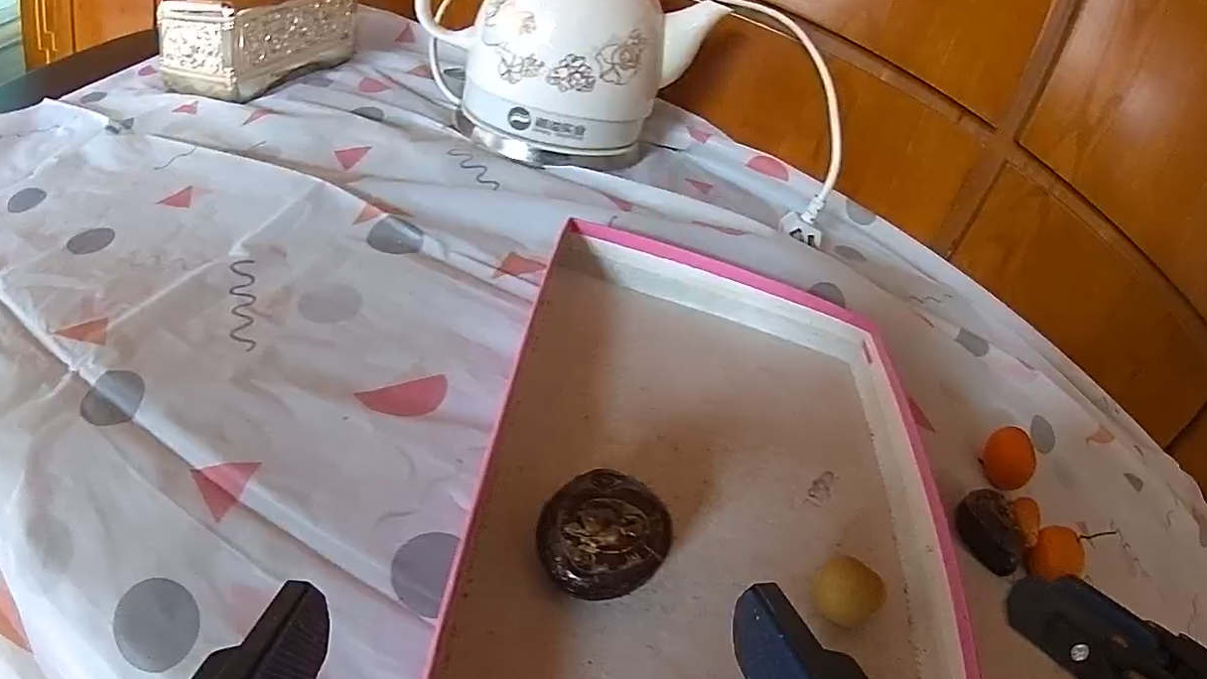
will need to grip the dark round fruit at (604, 533), how wide is it
Use cm. Roughly is fine. Use a full sentence. -> To fit around the dark round fruit at (604, 533), the fingers should spread 4 cm.
depth of the white teapot
Use cm. Roughly is fine. Use a full sentence. -> The distance from the camera to the white teapot is 35 cm.
What is the distance between the camera and the dark round fruit at (604, 533) in cm? Roughly is fine. Use a full sentence. -> The depth of the dark round fruit at (604, 533) is 18 cm.
